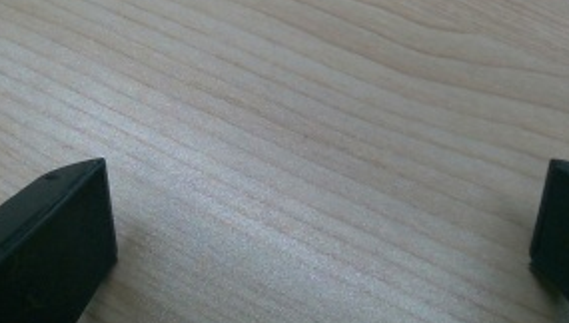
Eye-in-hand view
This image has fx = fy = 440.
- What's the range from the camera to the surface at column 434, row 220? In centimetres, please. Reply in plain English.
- The surface at column 434, row 220 sits 10cm from the camera.
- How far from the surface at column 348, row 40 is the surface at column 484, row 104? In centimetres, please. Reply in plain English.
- The estimated distance from the surface at column 348, row 40 to the surface at column 484, row 104 is 4cm.
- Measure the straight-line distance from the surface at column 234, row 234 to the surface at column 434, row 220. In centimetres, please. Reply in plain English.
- The straight-line distance between the surface at column 234, row 234 and the surface at column 434, row 220 is 5cm.
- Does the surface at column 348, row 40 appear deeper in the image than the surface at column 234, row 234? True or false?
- true
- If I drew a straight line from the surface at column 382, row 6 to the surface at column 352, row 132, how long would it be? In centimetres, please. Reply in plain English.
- Going straight from the surface at column 382, row 6 to the surface at column 352, row 132 covers 4cm.
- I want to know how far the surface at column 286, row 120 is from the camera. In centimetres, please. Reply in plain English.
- From the viewpoint of this photo, the surface at column 286, row 120 is 11cm away.
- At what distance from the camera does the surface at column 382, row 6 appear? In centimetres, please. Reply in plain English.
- Along the camera's viewing axis, the surface at column 382, row 6 is 13cm out.
